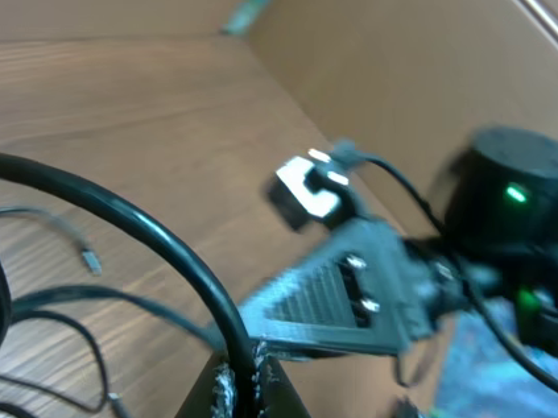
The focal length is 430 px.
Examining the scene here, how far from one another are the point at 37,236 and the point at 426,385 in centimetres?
63.0

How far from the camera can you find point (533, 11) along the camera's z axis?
75.1 centimetres

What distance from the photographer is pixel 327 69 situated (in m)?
0.948

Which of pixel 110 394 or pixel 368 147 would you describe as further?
pixel 368 147

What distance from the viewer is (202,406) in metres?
0.065

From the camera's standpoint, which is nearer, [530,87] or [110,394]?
[110,394]

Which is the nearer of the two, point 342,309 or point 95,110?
point 342,309

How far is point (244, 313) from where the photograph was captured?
188mm

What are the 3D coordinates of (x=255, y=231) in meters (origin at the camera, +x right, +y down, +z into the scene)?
(-0.038, 0.035, 0.664)

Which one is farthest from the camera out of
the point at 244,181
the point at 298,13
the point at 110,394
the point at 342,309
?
the point at 298,13

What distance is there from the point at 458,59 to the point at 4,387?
2.819 ft

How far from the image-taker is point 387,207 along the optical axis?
985 millimetres

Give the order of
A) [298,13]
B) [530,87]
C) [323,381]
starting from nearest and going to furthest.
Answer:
1. [323,381]
2. [530,87]
3. [298,13]

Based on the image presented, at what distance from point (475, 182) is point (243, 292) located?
1.277 feet

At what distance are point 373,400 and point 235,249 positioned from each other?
0.295m

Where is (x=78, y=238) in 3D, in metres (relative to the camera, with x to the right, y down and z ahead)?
(-0.226, 0.033, 0.468)

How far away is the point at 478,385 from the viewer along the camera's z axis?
103.3 cm

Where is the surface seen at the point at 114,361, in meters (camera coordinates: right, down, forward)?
(-0.166, 0.154, 0.417)

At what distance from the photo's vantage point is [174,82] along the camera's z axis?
752 mm

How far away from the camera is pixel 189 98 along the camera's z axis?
2.467ft

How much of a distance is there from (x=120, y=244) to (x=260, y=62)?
2.153 ft

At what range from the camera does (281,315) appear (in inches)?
7.54

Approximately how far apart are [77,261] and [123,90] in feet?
1.038
